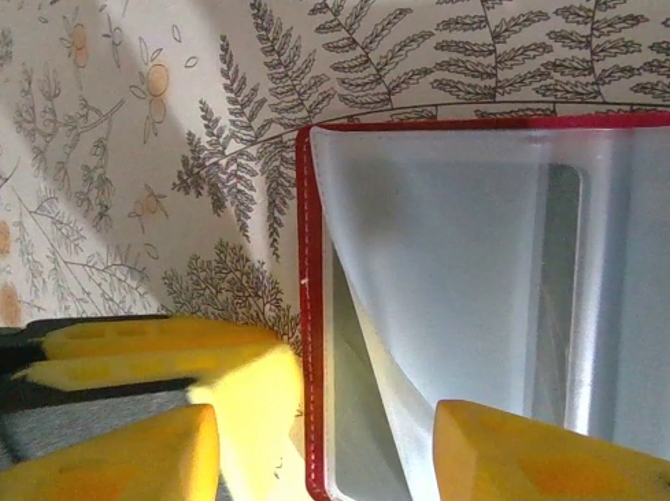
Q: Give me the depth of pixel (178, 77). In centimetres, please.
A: 17.2 cm.
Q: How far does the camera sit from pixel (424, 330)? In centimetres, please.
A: 12.6 cm.
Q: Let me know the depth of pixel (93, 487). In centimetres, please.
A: 7.1 cm.
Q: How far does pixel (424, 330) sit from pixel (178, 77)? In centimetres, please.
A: 11.4 cm.
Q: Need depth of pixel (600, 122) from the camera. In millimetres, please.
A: 97 mm.
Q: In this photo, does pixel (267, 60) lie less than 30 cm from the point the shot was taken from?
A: Yes.
